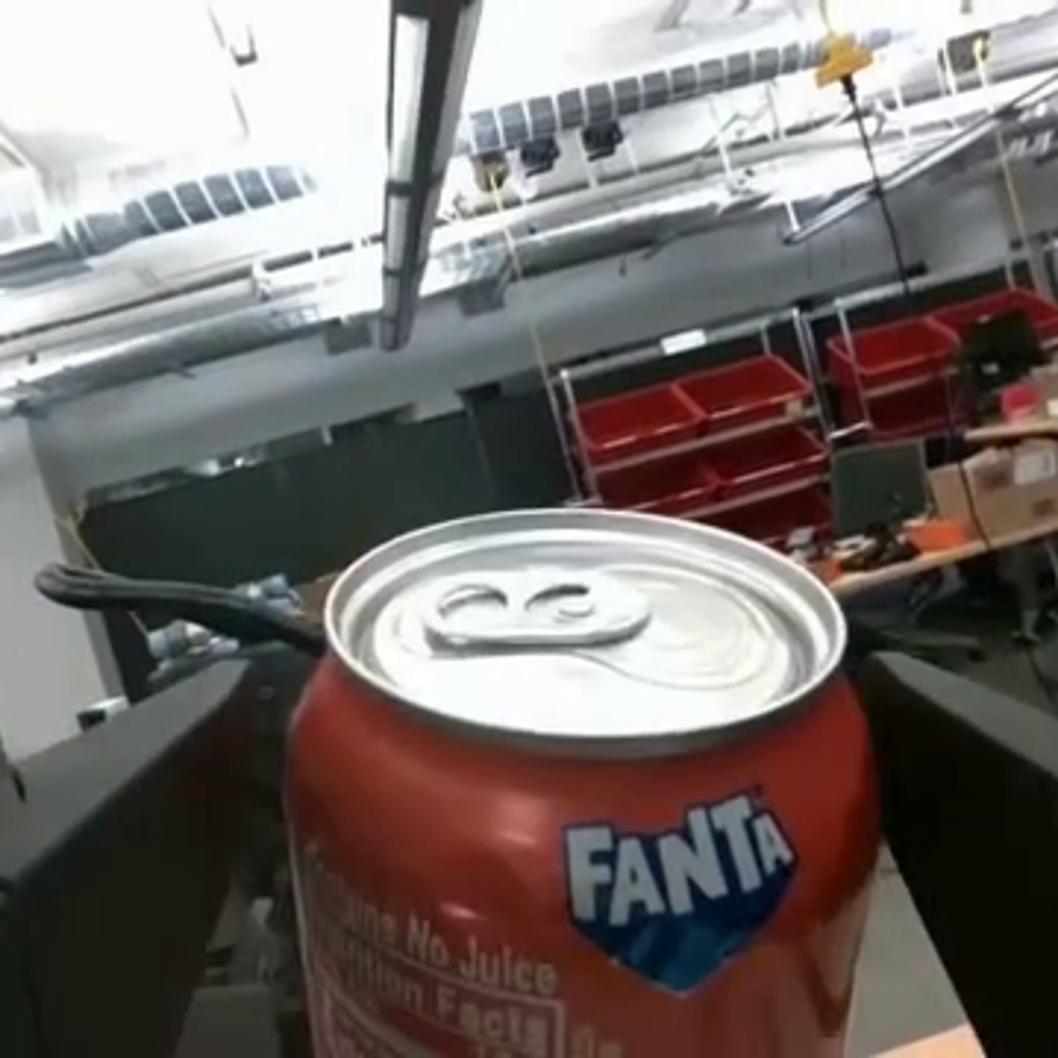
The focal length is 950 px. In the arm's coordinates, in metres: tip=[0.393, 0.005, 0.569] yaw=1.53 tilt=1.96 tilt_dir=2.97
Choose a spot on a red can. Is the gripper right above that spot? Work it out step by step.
Red can: pixel (580, 789)
Where the gripper would land: (536, 696)
Error right in the image ≈ 0.000 m
Error up in the image ≈ -0.026 m
Image right, in the arm's axes = (cos(yaw), sin(yaw)) = (cos(1.53), sin(1.53)) = (0.041, 0.999)
Image up, in the arm's axes = (-sin(yaw), cos(yaw)) = (-0.999, 0.041)
Move = error right × image right + error up × image up = 0.000 × (0.041, 0.999) + (-0.026) × (-0.999, 0.041) = (0.026, -0.001) m
Goal = tip + move = (0.393, 0.005) + (0.026, -0.001) = (0.419, 0.004) m
Distance to move = √(0.026² + (-0.001)²) = 0.026 m
Lined up (within 0.02 m)? 0.026 ≥ 0.02, so no
